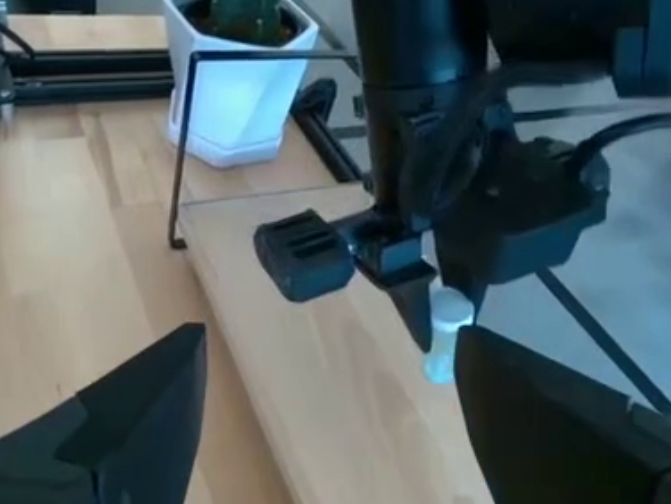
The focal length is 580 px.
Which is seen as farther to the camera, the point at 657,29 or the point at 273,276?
the point at 273,276

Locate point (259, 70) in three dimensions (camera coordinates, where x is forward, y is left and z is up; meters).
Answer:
(0.512, 0.068, 0.162)

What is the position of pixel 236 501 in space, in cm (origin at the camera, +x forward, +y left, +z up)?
(36.6, 6.4, -16.0)

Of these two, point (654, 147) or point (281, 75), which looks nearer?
point (281, 75)

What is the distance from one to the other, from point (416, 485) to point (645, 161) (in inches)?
113.19

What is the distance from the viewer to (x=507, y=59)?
0.24 meters

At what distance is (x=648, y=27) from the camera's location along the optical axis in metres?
0.20

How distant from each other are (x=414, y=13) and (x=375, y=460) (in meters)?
0.26

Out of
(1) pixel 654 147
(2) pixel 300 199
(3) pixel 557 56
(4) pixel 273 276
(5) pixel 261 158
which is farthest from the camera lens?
(1) pixel 654 147

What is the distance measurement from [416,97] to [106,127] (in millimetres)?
431

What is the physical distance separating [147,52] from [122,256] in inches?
12.43

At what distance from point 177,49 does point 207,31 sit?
3.4 centimetres

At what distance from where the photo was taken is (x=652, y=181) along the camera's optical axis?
2701mm

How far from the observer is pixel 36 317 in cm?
41.2

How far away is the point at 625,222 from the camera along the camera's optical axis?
2398mm

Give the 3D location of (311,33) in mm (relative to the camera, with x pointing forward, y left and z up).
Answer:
(543, 24, 205)

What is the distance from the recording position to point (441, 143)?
25.8 cm

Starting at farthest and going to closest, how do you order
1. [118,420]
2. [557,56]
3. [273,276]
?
[273,276]
[557,56]
[118,420]

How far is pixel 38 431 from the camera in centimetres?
6.3

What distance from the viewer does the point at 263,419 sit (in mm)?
366

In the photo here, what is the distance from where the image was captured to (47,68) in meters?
0.60

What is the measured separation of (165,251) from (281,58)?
0.621ft
